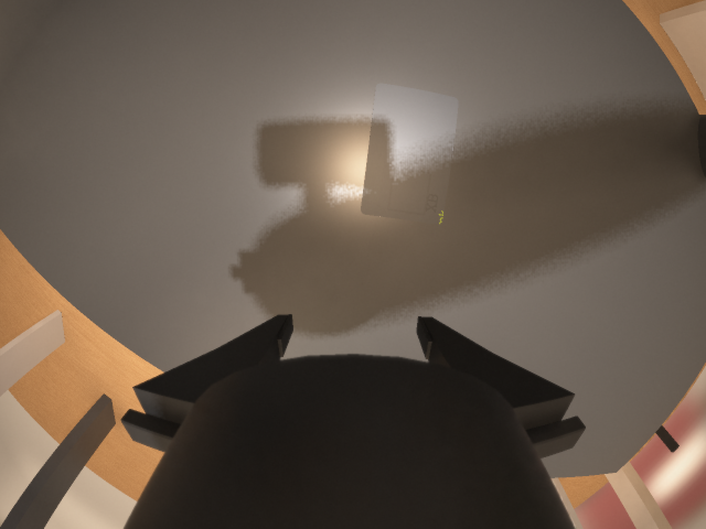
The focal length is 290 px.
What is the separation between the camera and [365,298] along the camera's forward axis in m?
0.199

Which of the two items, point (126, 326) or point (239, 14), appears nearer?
point (239, 14)

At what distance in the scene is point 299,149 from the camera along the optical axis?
6.62 inches

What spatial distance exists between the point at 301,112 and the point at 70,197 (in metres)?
0.242

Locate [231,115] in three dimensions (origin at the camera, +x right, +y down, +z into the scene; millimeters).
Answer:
(-81, -99, 160)

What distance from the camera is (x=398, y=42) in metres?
0.144

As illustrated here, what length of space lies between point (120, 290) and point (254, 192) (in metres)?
0.166

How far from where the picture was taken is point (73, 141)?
0.516 feet

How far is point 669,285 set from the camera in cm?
19.5

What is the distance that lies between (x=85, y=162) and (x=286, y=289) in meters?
0.222

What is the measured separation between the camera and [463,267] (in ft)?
0.627

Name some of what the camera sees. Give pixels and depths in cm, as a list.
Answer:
- card [409,154]: 16.8 cm

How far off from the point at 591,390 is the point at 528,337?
166 millimetres

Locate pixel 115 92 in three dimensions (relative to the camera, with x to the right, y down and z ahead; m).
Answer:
(-0.196, -0.142, 0.147)

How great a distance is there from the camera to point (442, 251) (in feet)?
0.616

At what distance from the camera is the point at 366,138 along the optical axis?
166 millimetres

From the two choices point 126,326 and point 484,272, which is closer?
point 484,272
